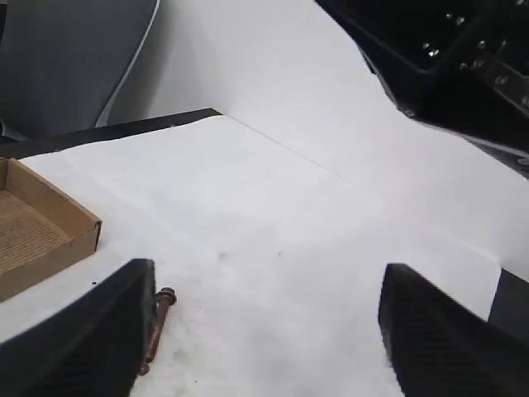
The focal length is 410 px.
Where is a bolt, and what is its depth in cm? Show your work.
Location: (166, 298)
Opposite edges: (157, 349), (168, 288)
Size in the image = sqrt((168 - 157)^2 + (349 - 288)^2) = 62 px
Physical size ≈ 5.9 cm
Distance = focal length * physical size / size in the image = 410 * 5.9 / 62 = 39.0 cm
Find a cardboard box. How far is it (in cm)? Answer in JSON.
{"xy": [48, 231], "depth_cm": 44.5}
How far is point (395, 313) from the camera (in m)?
0.107
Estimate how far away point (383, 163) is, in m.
0.700
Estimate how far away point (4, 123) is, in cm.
113.0
